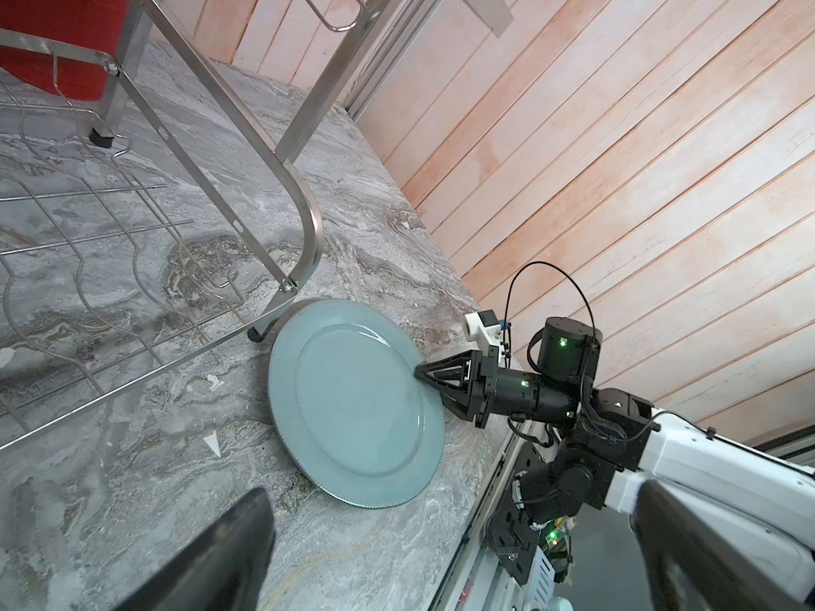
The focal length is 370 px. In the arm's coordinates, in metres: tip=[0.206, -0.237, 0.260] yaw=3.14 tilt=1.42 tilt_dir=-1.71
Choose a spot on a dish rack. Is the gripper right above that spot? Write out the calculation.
Dish rack: at (48, 185)
Going straight down, the gripper lands: below the picture
Error right in the picture ≈ -0.231 m
Error up in the picture ≈ 0.251 m
Picture right, in the arm's axes = (cos(yaw), sin(yaw)) = (cos(3.14), sin(3.14)) = (-1.000, 0.002)
Picture up, in the arm's axes = (-sin(yaw), cos(yaw)) = (-0.002, -1.000)
Move = error right × picture right + error up × picture up = -0.231 × (-1.000, 0.002) + 0.251 × (-0.002, -1.000) = (0.230, -0.251) m
New position = tip + move = (0.206, -0.237) + (0.230, -0.251) = (0.436, -0.488) m
Distance to move = √(0.230² + (-0.251)²) = 0.340 m
Lined up (within 0.02 m)? 0.340 ≥ 0.02, so no
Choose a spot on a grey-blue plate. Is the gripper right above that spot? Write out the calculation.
Grey-blue plate: at (360, 424)
Going straight down, the gripper lands: below the picture
Error right in the picture ≈ 0.093 m
Error up in the picture ≈ 0.186 m
Picture right, in the arm's axes = (cos(yaw), sin(yaw)) = (cos(3.14), sin(3.14)) = (-1.000, 0.002)
Picture up, in the arm's axes = (-sin(yaw), cos(yaw)) = (-0.002, -1.000)
Move = error right × picture right + error up × picture up = 0.093 × (-1.000, 0.002) + 0.186 × (-0.002, -1.000) = (-0.093, -0.186) m
New position = tip + move = (0.206, -0.237) + (-0.093, -0.186) = (0.113, -0.423) m
Distance to move = √((-0.093)² + (-0.186)²) = 0.208 m
Lined up (within 0.02 m)? 0.208 ≥ 0.02, so no
